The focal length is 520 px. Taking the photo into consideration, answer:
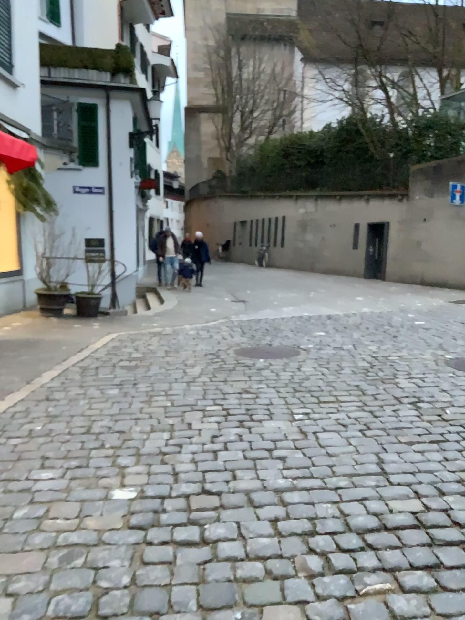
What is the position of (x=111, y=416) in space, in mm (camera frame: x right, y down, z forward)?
(-856, 808, 3699)

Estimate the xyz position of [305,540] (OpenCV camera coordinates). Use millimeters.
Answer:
(312, 1003, 2197)

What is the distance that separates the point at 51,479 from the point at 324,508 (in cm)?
142

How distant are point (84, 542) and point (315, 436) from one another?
164 centimetres

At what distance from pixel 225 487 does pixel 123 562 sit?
0.72 meters

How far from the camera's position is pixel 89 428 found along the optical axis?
3.46 m

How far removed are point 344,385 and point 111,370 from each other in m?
2.15

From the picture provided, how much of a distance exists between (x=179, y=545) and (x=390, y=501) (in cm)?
104

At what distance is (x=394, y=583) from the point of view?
1931 mm

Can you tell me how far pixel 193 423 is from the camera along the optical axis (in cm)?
356

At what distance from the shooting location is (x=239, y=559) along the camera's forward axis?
2074 mm

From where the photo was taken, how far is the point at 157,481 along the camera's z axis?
2.71 m

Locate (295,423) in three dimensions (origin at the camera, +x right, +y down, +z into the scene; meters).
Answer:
(0.44, 0.83, 3.56)

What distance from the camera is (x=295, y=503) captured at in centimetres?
249

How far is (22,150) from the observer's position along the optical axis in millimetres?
3482

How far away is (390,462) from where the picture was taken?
2924 mm

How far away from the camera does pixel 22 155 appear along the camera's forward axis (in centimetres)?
347
